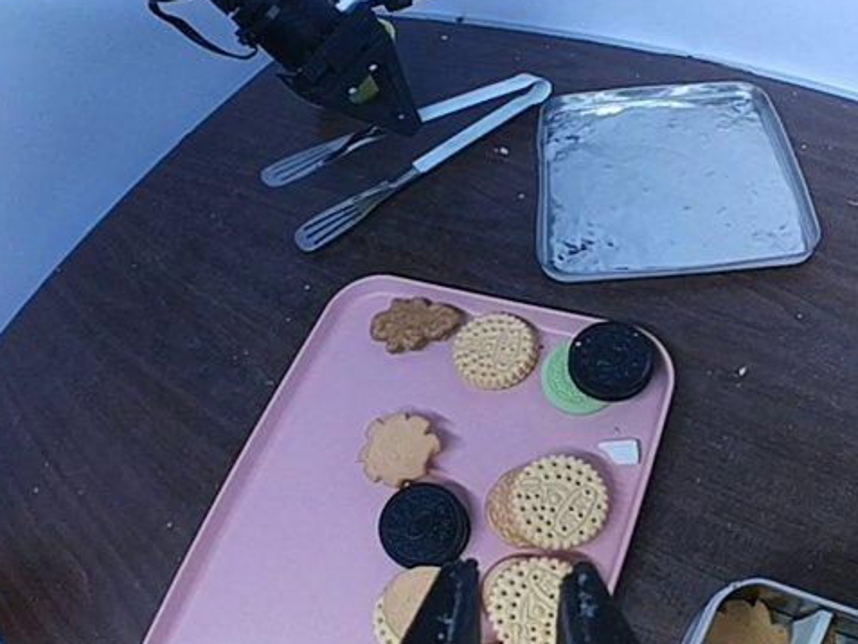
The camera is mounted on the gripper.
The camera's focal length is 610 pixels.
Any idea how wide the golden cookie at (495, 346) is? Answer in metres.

0.048m or so.

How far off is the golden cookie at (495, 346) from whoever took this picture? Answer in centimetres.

Estimated at 34.3cm.

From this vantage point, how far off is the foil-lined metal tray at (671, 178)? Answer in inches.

The foil-lined metal tray at (671, 178) sits about 16.6in away.

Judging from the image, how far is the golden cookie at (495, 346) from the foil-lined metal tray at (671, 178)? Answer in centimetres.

~18.1cm

